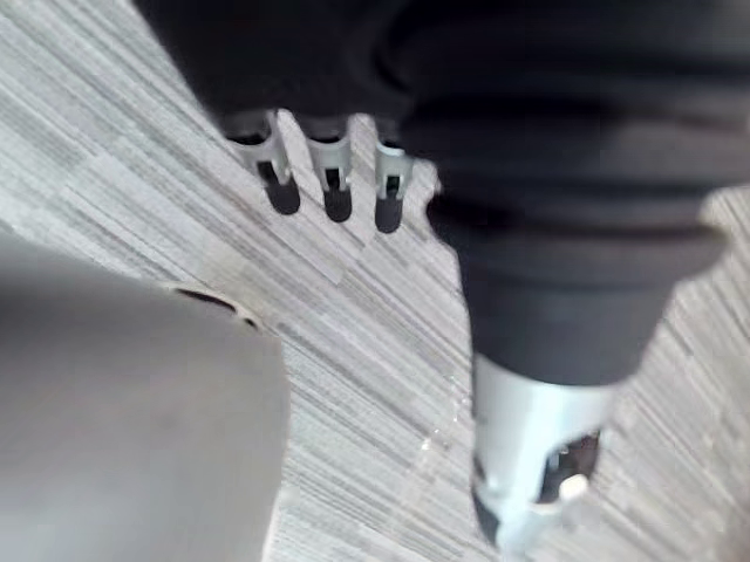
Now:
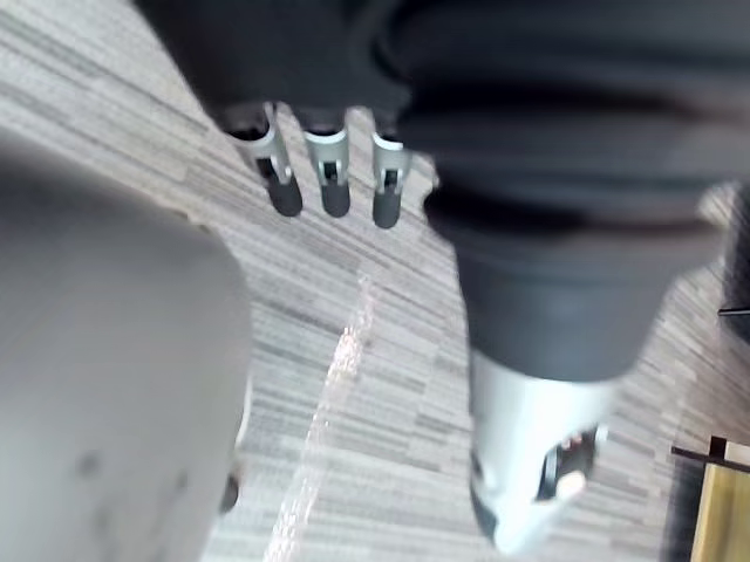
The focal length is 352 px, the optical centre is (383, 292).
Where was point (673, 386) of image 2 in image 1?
[703, 525]
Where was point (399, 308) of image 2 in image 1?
hidden
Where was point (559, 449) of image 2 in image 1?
on the gripper
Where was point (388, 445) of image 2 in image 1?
[457, 546]
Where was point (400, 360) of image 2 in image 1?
hidden
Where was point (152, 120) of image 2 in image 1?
[336, 229]
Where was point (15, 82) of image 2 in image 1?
[246, 185]
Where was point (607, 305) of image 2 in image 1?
on the gripper
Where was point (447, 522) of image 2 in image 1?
out of view
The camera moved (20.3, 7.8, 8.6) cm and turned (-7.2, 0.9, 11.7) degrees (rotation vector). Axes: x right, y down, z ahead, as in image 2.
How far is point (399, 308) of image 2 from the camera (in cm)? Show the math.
Match in image 1: hidden, so can't triangulate
Depth by eye ≈ 64.9 cm
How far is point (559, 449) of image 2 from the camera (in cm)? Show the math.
Match in image 1: it moves with the camera, so can't triangulate
Depth by eye ≈ 7.2 cm
